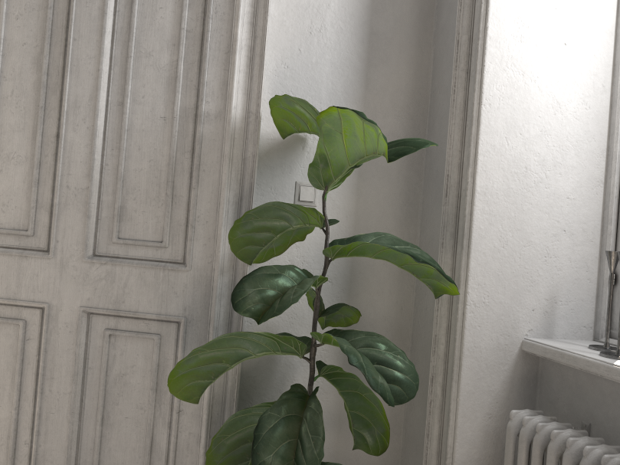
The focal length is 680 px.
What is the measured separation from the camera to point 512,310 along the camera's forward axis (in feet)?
6.98

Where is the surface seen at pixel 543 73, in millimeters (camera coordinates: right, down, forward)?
(730, -496, 2141)

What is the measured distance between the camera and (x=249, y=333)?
1.94m

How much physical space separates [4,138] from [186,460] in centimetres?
128

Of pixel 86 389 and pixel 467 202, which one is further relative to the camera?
pixel 86 389

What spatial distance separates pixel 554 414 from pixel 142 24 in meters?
1.83

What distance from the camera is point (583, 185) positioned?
2188 mm

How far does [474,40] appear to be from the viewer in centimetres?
214

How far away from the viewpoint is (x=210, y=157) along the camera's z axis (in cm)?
225

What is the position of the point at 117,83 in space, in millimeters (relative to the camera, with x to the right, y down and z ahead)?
(-663, -512, 2314)

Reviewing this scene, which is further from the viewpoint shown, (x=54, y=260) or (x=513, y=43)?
(x=54, y=260)

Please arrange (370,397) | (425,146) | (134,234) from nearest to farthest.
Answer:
(425,146) → (370,397) → (134,234)

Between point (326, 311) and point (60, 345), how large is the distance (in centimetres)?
97

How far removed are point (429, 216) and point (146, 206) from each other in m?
0.97

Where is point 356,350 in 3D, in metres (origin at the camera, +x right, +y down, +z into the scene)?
(0.12, 0.31, 1.78)

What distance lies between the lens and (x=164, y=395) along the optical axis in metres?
2.28

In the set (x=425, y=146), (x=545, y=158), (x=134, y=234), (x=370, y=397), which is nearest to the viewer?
(x=425, y=146)

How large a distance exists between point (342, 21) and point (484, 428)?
1.41 metres

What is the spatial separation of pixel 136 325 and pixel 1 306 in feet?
1.63

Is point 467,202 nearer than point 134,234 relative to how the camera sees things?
Yes

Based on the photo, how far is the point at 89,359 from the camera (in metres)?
2.31

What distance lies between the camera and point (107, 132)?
2316 mm

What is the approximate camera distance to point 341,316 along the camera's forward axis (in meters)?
2.18
